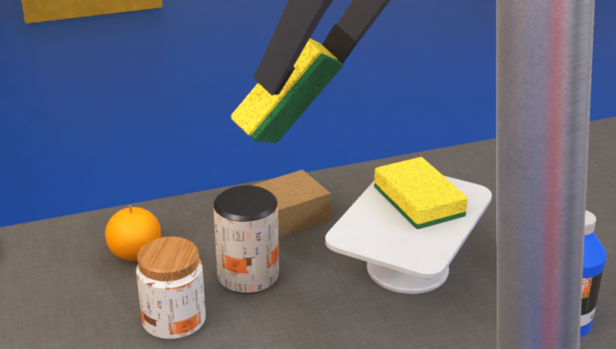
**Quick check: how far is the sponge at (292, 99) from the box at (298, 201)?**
approximately 41.2 cm

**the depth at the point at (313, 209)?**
approximately 118.0 cm

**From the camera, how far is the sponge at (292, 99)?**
approximately 76.4 cm

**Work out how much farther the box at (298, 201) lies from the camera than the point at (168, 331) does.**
approximately 17.4 cm

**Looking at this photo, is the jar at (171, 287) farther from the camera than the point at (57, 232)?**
no

